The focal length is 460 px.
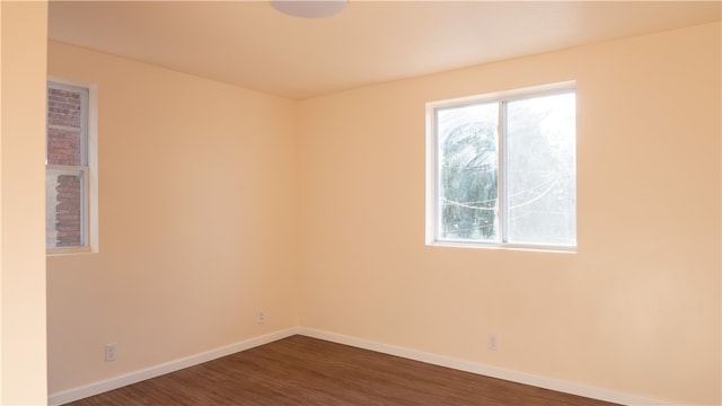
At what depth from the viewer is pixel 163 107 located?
4008mm

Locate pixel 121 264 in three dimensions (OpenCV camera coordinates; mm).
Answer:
(-1928, 495, 3717)

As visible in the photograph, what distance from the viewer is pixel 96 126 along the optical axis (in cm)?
357

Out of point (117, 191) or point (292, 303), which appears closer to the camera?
point (117, 191)

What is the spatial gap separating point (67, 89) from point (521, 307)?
394 centimetres

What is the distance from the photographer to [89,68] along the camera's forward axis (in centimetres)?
351

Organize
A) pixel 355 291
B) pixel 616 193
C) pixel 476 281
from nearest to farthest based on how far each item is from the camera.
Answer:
pixel 616 193 → pixel 476 281 → pixel 355 291

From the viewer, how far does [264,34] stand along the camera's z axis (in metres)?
3.19

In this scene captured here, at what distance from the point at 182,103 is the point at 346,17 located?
2006mm

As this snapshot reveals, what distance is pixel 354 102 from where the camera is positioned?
480cm

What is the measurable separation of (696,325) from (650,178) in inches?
40.1

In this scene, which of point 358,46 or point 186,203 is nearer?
point 358,46

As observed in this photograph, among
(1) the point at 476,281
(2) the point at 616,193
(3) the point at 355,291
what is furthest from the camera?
(3) the point at 355,291

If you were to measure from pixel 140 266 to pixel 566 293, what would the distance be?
3.44m

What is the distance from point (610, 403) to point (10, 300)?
12.0ft

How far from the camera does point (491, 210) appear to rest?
407cm

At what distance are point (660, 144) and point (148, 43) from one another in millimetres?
3702

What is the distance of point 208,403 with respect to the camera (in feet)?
11.1

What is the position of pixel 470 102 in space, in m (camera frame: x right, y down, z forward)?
(0.99, -0.91, 4.16)

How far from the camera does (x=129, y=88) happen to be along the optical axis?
3758mm

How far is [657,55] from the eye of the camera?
10.5 feet

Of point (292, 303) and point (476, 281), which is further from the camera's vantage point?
point (292, 303)

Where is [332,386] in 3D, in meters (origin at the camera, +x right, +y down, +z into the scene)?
(-0.23, 1.48, 3.72)
